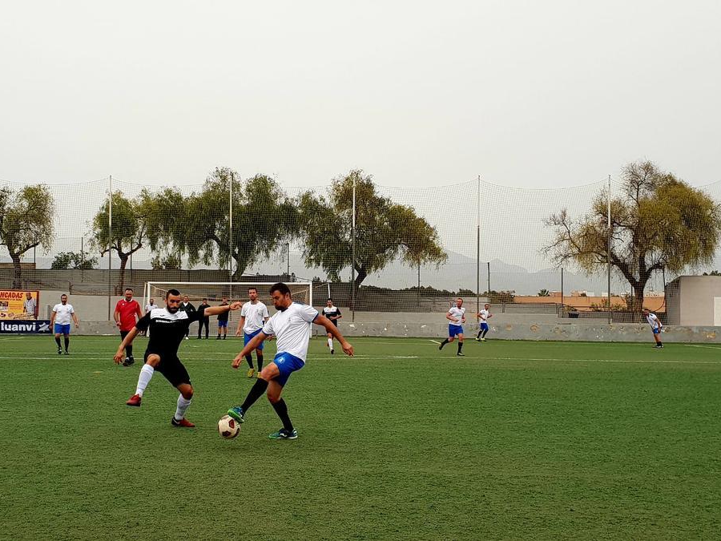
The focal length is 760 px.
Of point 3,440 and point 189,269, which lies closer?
point 3,440

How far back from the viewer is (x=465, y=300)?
38.1 meters

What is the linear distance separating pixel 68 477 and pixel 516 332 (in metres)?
31.4

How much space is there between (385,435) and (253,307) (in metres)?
10.1

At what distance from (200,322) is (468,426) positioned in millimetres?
25157

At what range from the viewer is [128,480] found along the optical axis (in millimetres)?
6722

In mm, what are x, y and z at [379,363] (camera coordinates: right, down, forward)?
(508, 2514, 20525)

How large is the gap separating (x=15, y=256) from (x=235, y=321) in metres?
12.3

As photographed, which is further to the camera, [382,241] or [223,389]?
[382,241]

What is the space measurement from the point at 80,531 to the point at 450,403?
783 centimetres

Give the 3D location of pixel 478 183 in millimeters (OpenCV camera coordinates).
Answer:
(6078, -4494, 39119)

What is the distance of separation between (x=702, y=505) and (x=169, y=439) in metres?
5.62

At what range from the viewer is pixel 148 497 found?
241 inches

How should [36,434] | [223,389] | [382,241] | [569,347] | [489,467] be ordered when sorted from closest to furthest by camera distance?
[489,467] < [36,434] < [223,389] < [569,347] < [382,241]

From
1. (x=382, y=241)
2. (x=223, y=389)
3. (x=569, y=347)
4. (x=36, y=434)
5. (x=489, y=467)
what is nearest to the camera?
(x=489, y=467)

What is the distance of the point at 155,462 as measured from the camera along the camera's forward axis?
7477 millimetres

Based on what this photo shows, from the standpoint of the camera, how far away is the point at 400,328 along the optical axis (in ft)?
123

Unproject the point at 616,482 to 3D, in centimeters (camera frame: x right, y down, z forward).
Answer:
(231, 192, 689)

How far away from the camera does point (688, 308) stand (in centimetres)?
3996

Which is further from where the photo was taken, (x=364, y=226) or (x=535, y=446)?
(x=364, y=226)

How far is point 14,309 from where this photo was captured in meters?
38.4

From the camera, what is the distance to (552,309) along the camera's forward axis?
42.7 meters

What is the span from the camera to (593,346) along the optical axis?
31903mm
